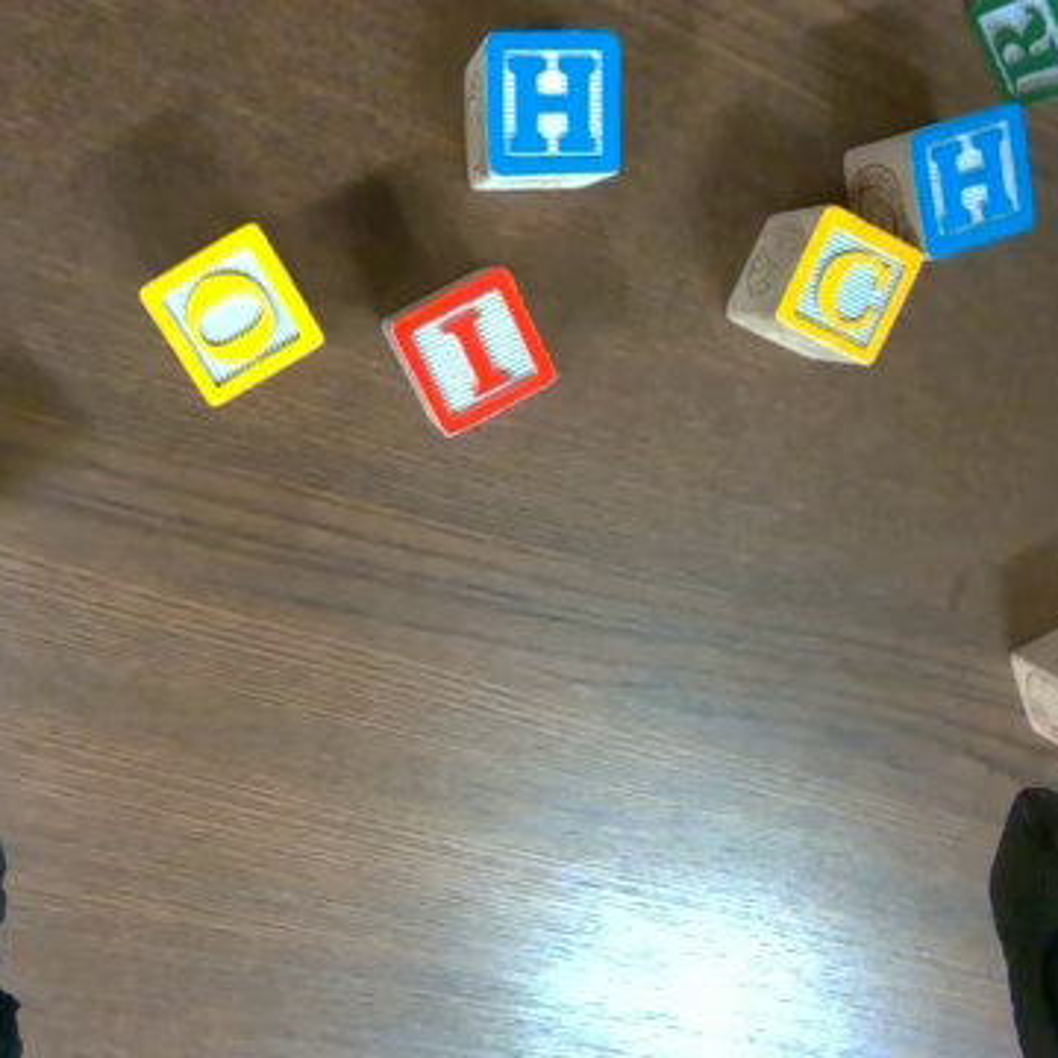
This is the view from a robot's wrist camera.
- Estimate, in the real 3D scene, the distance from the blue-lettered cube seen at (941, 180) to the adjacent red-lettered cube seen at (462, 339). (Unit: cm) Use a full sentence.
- The vector from the blue-lettered cube seen at (941, 180) to the adjacent red-lettered cube seen at (462, 339) has a length of 12.3 cm.
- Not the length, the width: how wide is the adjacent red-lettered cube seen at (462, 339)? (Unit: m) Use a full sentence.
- The adjacent red-lettered cube seen at (462, 339) has a width of 0.031 m.
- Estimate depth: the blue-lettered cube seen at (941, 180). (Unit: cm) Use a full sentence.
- The blue-lettered cube seen at (941, 180) appears at a camera distance of 22.9 cm.
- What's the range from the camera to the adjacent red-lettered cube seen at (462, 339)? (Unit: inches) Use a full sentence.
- Relative to the camera, the adjacent red-lettered cube seen at (462, 339) sits at a depth of 8.6 in.
